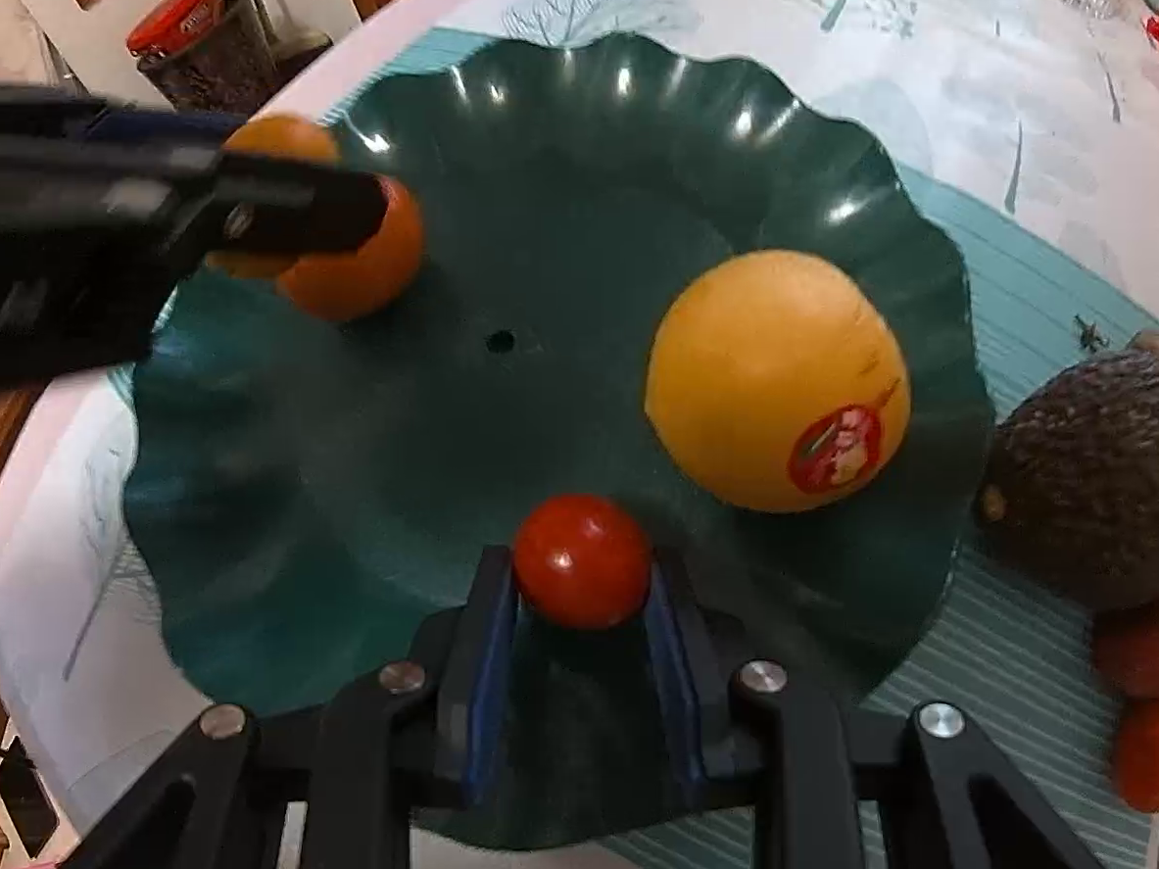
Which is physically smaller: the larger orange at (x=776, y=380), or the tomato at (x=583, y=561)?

tomato

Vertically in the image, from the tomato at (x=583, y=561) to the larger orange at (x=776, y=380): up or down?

up

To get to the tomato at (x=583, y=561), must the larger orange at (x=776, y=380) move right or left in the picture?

left

